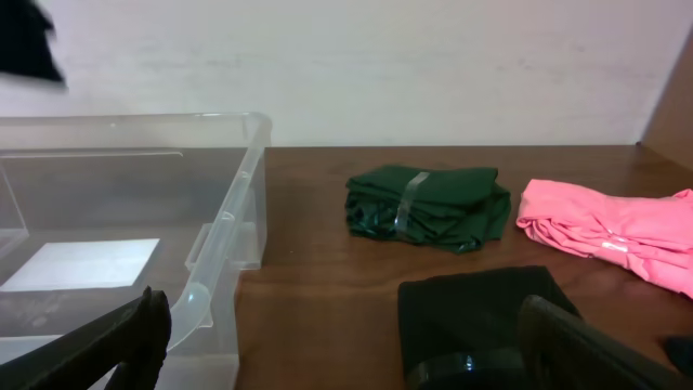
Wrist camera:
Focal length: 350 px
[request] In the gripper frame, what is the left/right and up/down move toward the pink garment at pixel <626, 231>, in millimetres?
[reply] 280 millimetres right, 106 millimetres down
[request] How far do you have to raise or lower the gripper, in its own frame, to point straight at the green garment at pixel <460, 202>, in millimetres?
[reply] 90 millimetres down
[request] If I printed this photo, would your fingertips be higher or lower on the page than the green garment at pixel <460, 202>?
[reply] Lower
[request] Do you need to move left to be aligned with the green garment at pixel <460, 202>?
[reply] No
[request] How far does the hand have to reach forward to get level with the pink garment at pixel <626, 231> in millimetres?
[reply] 229 millimetres
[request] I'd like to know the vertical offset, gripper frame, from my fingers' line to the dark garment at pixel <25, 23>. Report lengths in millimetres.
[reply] 78 millimetres up
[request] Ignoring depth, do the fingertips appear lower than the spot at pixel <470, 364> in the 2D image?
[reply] No
